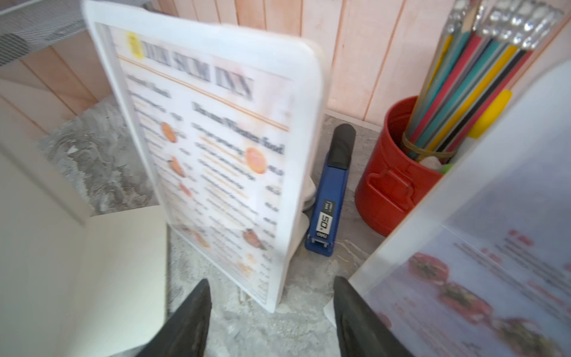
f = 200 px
Prompt: depth check: moving the red pencil cup located at (395, 182) to the top DIM SUM INN menu located at (213, 108), does it go closer to the camera or farther from it?
[A] farther
[B] closer
Response: B

Prompt: Which direction, right or left, would a robot push the red pencil cup located at (395, 182) to get it to the top DIM SUM INN menu located at (213, 108)?
[A] right
[B] left
Response: B

Prompt: Toward the red pencil cup located at (395, 182) in the image: is the top DIM SUM INN menu located at (213, 108) moved up or down?
[A] down
[B] up
Response: A

